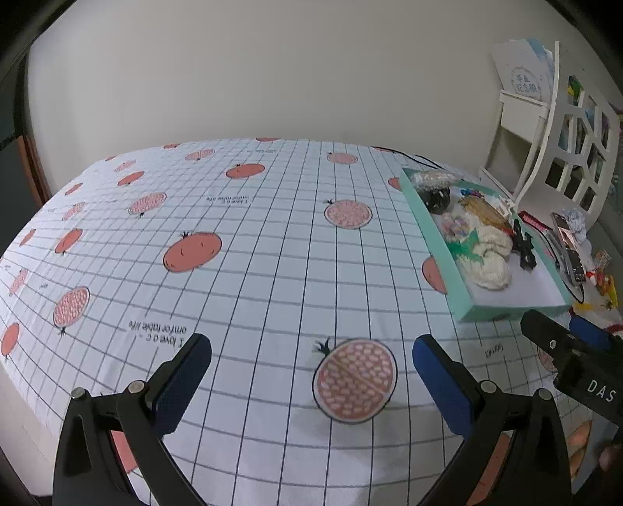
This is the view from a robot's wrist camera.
Prompt: From where the camera stands, is the point at <214, 274> or the point at <151, 371> closer?
Response: The point at <151, 371>

Prompt: Which of these two is further from the camera: the point at <452, 425>, the point at <347, 402>?
Response: The point at <347, 402>

Prompt: What's the distance from my viewpoint to the point at <374, 443>? Answer in m. A rough figure will do.
Response: 0.13 m

